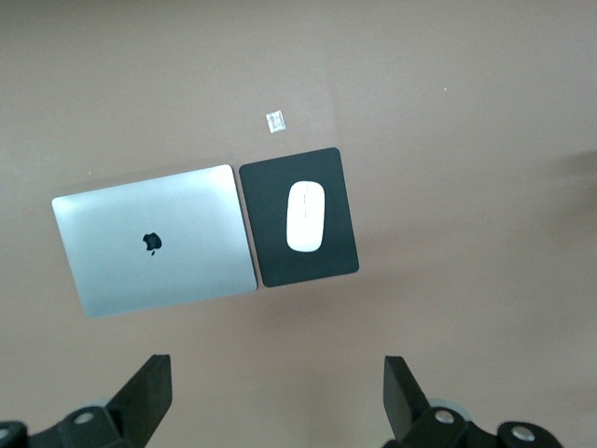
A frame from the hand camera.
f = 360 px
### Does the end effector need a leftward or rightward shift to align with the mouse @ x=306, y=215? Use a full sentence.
To bring the tool in line with the mouse @ x=306, y=215, nudge it right.

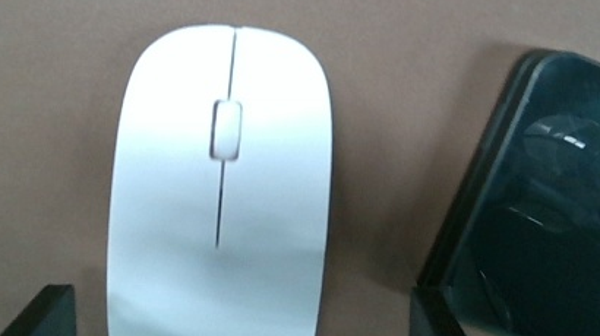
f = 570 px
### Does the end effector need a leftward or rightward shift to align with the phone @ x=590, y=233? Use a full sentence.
To bring the tool in line with the phone @ x=590, y=233, nudge it right.

